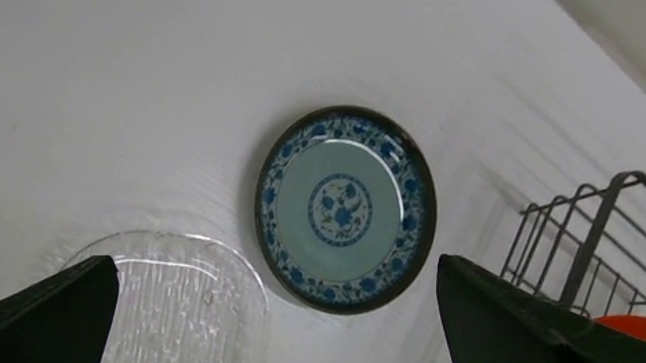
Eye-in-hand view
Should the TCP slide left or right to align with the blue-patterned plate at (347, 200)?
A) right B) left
A) right

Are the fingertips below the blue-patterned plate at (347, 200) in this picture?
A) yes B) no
A) yes

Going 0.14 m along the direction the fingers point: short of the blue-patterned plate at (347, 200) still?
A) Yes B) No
A) Yes

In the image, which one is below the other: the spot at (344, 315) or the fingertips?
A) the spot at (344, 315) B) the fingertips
A) the spot at (344, 315)

